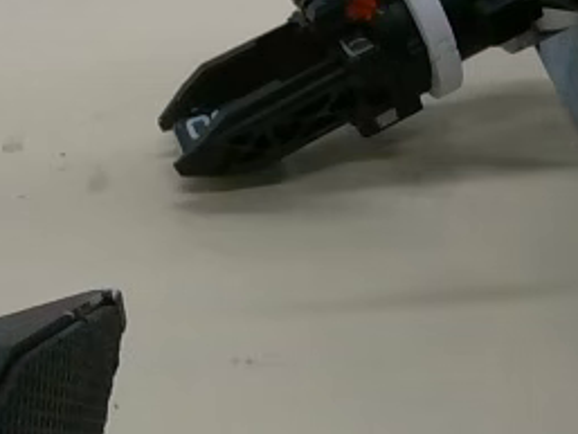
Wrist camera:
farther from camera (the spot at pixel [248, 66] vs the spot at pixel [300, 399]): spot at pixel [248, 66]
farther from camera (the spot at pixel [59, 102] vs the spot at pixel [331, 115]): spot at pixel [59, 102]
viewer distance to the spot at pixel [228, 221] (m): 0.337
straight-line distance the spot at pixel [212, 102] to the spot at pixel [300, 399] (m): 0.153
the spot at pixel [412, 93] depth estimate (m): 0.348
